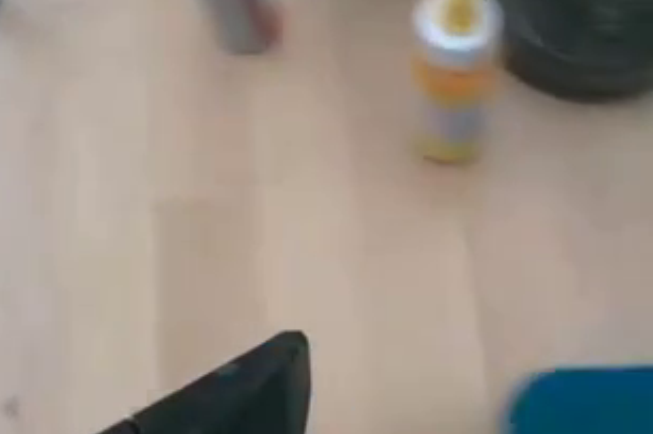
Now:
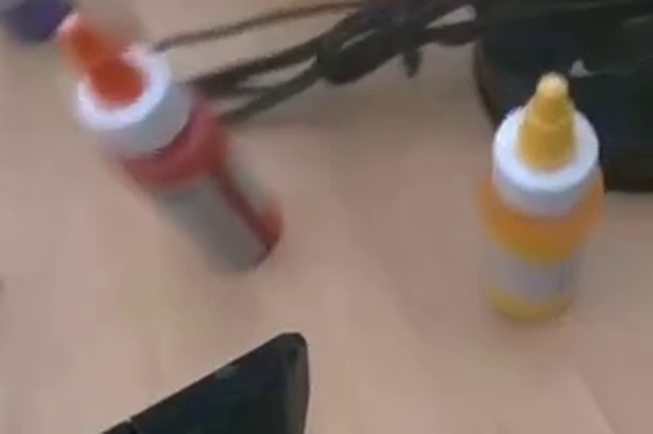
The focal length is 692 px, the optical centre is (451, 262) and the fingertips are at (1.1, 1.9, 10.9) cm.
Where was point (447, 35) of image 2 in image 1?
out of view
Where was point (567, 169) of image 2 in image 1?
[469, 38]
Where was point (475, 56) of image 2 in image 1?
out of view
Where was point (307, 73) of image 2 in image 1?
out of view
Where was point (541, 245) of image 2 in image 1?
[443, 94]
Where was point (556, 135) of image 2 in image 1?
[463, 8]
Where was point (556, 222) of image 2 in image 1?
[454, 76]
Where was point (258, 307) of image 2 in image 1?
[244, 86]
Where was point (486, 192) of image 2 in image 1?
[411, 40]
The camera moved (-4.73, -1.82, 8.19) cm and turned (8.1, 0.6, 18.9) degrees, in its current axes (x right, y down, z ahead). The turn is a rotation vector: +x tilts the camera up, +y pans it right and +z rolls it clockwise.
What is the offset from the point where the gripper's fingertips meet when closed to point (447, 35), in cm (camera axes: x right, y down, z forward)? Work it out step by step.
Match in image 1: out of view, so can't triangulate
Depth ≈ 26.6 cm
Right of the camera = (x − centre x) × depth ÷ focal length = (447 − 451) × 26.6 ÷ 692 = -0.2 cm
Down from the camera = (y − centre y) × depth ÷ focal length = (35 − 262) × 26.6 ÷ 692 = -8.7 cm
Offset = (right, down, depth) − fingertips = (-0.2, -8.7, 26.6) − (1.1, 1.9, 10.9) = (-1.3, -10.6, 15.7) cm
Between the fingers? no
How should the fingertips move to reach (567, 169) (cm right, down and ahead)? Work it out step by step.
Match in image 1: (469, 38)
Lens distortion: small
Without the rotation = (469, 38) rotated by (-8.1, -0.6, -18.9) degrees = (406, 147)
Shift in x = 406 − 567 = -161 px
Pixels from centre = 406 − 451 = -45 px
Depth = (focal length × move right − pixels from centre × move ahead) ÷ shift = (692 × (-4.73) − (-45) × 8.19) ÷ (-161) = (-3273.16 − (-368.55)) ÷ (-161) = -2904.61 ÷ (-161) = 18.0 cm
Right of the camera = (x − centre x) × depth ÷ focal length = (567 − 451) × 18.0 ÷ 692 = 3.0 cm
Down from the camera = (y − centre y) × depth ÷ focal length = (169 − 262) × 18.0 ÷ 692 = -2.4 cm
Offset = (right, down, depth) − fingertips = (3.0, -2.4, 18.0) − (1.1, 1.9, 10.9) = (1.9, -4.3, 7.1) cm
Between the fingers? no
